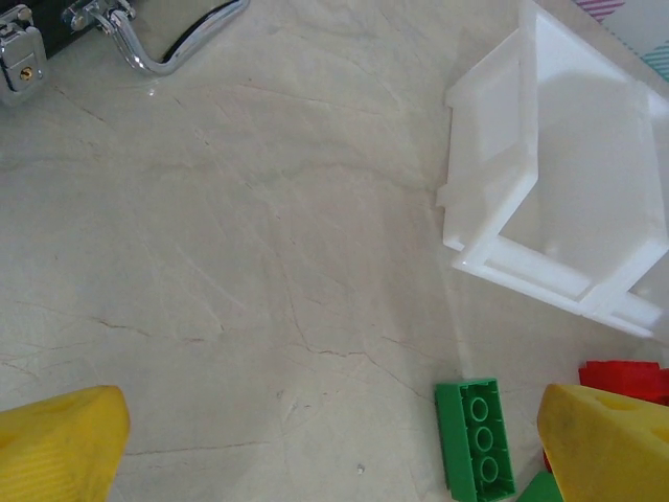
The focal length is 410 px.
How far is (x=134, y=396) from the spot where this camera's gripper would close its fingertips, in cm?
12.5

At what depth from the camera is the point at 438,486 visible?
0.770ft

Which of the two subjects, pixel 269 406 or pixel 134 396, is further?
pixel 269 406

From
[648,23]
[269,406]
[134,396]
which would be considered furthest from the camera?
[648,23]

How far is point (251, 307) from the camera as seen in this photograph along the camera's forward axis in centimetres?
21.3

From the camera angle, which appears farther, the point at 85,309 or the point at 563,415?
the point at 85,309

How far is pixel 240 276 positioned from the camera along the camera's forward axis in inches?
8.46

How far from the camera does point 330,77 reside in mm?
278

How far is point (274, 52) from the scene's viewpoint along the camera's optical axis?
26.2cm

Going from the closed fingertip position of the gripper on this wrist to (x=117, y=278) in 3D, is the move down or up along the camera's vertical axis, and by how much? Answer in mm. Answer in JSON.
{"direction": "up", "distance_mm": 23}

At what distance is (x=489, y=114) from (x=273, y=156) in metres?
0.147

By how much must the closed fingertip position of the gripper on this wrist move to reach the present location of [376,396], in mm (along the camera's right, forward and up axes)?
(27, 139, -47)

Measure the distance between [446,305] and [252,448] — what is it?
5.91 inches

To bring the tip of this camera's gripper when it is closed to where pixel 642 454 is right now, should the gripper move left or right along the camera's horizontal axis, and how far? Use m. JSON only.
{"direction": "right", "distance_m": 0.049}

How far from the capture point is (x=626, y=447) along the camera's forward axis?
6.7 centimetres

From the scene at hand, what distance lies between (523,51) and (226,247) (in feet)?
0.714

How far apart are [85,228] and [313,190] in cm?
12.2

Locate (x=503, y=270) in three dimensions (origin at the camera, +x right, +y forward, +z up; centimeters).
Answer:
(10.9, 25.4, -1.1)

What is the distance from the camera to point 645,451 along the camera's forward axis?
63 mm

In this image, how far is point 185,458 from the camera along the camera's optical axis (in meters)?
0.182

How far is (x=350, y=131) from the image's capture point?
0.274 m

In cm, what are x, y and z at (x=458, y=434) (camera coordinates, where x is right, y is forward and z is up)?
(7.3, 22.9, -10.2)

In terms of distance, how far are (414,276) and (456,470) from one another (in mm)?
114

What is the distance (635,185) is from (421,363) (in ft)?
0.625

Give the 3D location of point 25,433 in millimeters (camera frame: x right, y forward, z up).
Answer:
(-51, 69, -31)

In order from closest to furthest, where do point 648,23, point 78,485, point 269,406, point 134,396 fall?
point 78,485 → point 134,396 → point 269,406 → point 648,23

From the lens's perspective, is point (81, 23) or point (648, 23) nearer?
point (81, 23)
